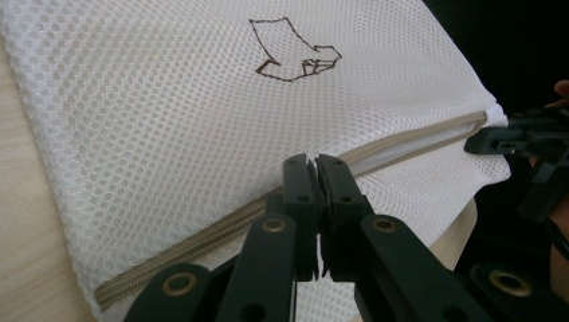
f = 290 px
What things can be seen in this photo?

There is a white mesh bag with a beige zipper and a brown line drawing on it, a light wooden surface, black gripper jaws, another black gripper-like device at the right, and part of a person's hand.

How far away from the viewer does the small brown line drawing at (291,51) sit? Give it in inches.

7.9 inches

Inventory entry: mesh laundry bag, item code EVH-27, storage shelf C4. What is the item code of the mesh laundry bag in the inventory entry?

The item code of the mesh laundry bag is EVH-27.

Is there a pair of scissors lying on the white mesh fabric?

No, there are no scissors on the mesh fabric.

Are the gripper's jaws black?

Yes, the gripper's jaws are black.

